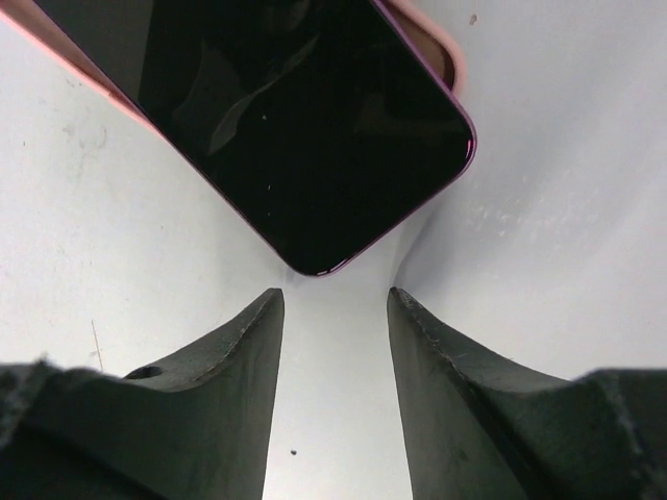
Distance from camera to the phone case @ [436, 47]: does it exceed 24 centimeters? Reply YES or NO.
NO
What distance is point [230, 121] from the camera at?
12.8 centimeters
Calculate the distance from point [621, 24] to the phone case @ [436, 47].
5.0 centimeters
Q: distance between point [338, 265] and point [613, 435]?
10.8 centimeters
